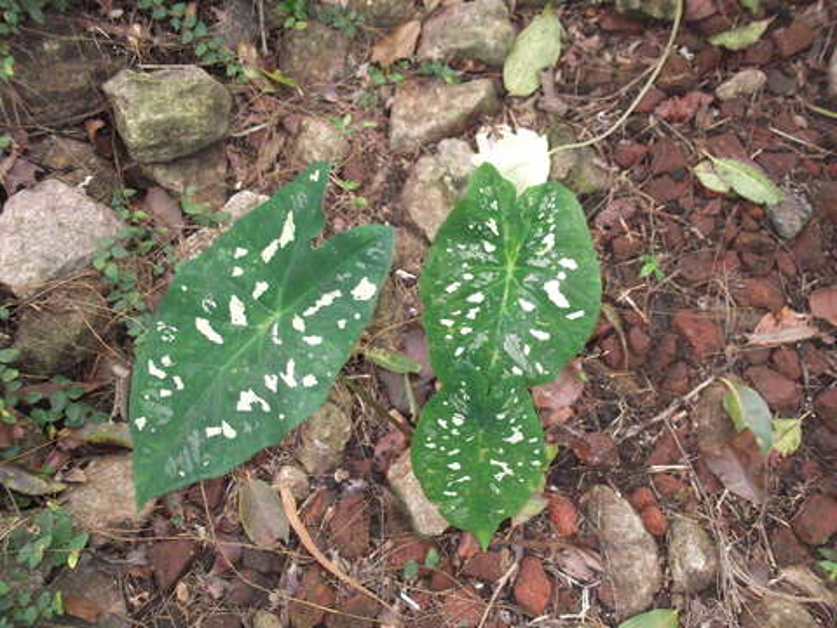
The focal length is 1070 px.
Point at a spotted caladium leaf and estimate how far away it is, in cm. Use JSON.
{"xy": [250, 339], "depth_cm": 71.6}
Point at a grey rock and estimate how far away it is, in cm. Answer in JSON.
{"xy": [625, 550], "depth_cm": 83.5}
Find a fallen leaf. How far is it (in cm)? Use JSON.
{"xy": [532, 54], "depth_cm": 95.3}
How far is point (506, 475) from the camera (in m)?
0.756
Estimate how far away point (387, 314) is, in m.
0.897
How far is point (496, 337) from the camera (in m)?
0.767
